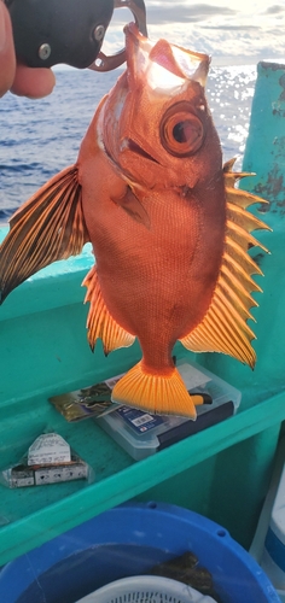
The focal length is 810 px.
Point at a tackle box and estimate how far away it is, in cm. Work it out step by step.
Position in the image: (172, 427)
Edge pixels: (115, 440), (234, 387)
Size in pixels = sqrt((234 - 115)^2 + (440 - 387)^2) = 130 px
Physical size ≈ 18.0 cm
Distance from the camera = focal length * physical size / size in pixels = 810 * 18.0 / 130 = 112.2 cm
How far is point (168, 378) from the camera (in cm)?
67.4
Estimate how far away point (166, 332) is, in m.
0.670
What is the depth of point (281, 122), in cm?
105.8
